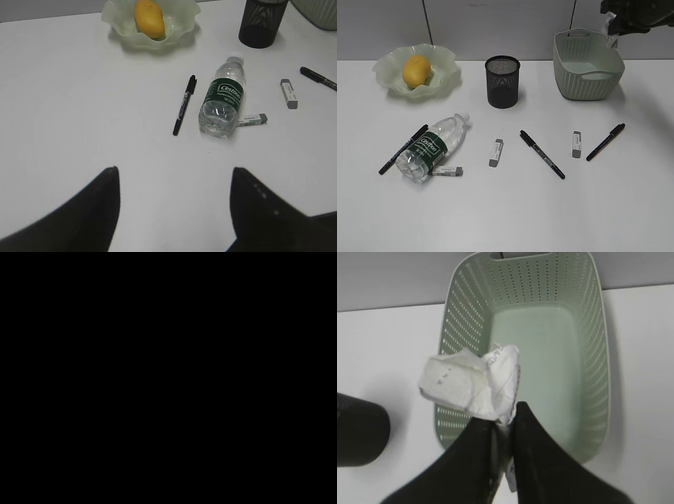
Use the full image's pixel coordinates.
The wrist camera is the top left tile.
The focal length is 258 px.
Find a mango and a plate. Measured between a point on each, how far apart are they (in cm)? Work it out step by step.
Mango: at (149, 18), depth ≈ 55.2 cm
Plate: at (179, 21), depth ≈ 61.7 cm
Difference across the image ≈ 6.8 cm
Depth difference = 61.7 - 55.2 = 6.5 cm
Straight-line distance = sqrt(difference across the image^2 + depth difference^2) = sqrt(6.8^2 + 6.5^2) = 9.4 cm
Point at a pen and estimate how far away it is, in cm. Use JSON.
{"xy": [184, 104], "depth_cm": 45.1}
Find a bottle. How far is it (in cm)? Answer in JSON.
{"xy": [223, 101], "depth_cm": 39.1}
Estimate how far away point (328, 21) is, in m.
0.582
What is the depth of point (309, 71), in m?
0.498
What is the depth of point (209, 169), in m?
0.382
